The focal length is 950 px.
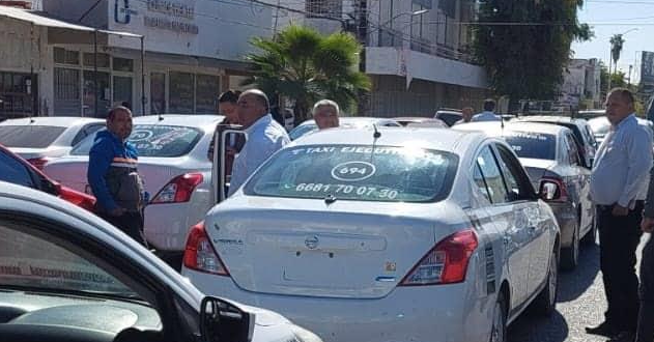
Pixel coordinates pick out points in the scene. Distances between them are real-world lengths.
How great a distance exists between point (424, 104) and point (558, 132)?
120 feet

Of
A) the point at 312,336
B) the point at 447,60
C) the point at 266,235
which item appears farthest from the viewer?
the point at 447,60

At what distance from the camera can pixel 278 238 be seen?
5.13 m

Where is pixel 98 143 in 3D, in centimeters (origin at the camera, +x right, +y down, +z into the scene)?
(-172, -21, 712)

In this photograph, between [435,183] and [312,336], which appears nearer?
[312,336]

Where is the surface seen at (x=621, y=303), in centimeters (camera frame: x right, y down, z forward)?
(219, 99, 717)

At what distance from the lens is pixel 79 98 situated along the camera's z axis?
2290 cm

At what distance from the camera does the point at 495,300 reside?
18.0 ft

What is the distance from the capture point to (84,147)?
32.2 ft

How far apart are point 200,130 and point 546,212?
150 inches

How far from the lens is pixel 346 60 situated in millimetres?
23964

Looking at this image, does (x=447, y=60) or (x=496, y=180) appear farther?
(x=447, y=60)

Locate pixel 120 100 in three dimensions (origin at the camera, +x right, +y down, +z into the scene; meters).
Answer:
(-5.38, -1.85, 24.63)

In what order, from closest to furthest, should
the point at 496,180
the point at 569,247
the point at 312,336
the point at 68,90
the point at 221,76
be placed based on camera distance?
the point at 312,336 < the point at 496,180 < the point at 569,247 < the point at 68,90 < the point at 221,76

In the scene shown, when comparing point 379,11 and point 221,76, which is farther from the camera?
point 379,11

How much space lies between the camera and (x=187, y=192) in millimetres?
8922

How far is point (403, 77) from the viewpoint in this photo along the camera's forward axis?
38229 mm

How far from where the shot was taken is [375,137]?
244 inches

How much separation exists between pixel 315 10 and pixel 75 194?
31764 mm

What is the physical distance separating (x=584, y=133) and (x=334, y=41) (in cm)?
1094

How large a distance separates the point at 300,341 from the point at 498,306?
240cm

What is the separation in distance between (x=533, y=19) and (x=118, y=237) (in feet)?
153

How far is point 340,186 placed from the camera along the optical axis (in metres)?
5.61
